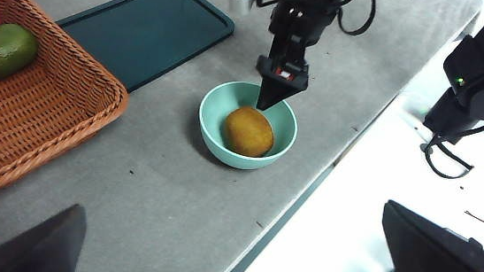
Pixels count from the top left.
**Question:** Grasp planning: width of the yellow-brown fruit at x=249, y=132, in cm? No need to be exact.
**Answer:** About 6 centimeters.

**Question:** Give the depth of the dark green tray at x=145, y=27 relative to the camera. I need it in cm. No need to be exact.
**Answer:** About 62 centimeters.

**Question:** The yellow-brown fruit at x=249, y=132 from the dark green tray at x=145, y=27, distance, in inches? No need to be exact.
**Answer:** 10 inches

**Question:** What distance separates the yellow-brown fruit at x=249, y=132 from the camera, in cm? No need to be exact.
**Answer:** I'd estimate 48 centimeters.

